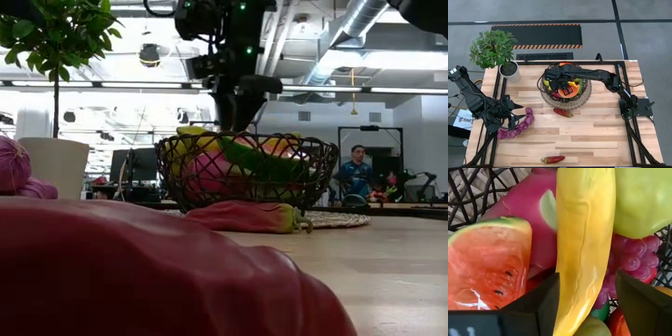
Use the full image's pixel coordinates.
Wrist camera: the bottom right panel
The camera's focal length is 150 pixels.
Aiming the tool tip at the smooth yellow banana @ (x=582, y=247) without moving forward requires 4mm left and 24mm up.
